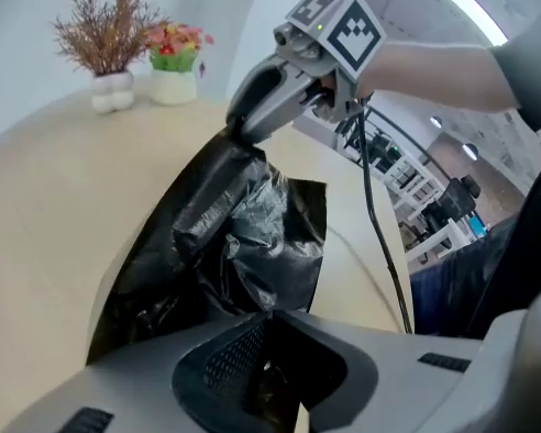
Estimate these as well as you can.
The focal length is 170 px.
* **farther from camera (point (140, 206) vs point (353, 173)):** point (353, 173)
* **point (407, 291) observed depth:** 8in
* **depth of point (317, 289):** 7in
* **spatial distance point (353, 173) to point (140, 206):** 18in
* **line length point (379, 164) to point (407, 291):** 115in
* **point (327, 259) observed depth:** 8in
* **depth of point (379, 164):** 96in
